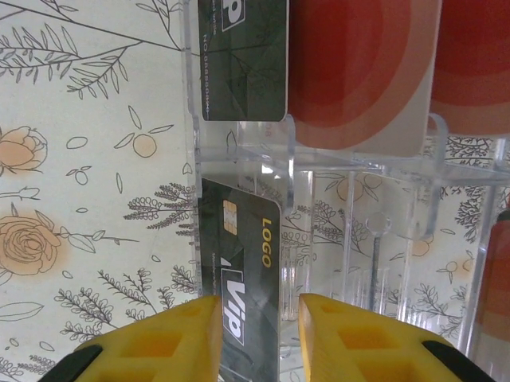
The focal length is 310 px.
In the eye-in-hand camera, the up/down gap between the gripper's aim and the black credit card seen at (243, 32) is seventy-six millimetres up.
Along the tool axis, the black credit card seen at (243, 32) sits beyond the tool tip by thirty-three millimetres.
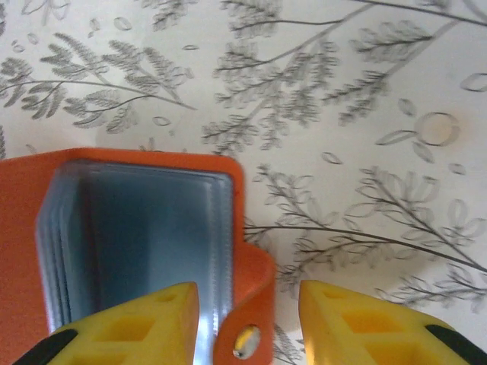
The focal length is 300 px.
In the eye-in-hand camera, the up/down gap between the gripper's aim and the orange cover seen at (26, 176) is thirty millimetres up.
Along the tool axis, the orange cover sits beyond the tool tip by twenty-five millimetres.
